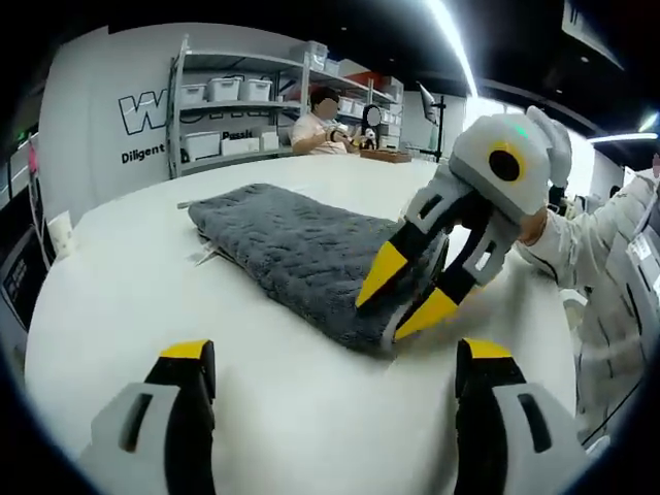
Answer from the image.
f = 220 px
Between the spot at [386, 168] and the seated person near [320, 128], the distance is 0.81 m.
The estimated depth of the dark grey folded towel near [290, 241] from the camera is 0.22 m.
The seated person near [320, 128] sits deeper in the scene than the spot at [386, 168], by 0.50 m.
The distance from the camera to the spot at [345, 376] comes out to 0.12 m.
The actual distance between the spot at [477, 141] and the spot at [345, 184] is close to 0.51 m.
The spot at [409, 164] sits 1.30 m from the camera.
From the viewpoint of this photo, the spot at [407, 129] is 4.89 m away.
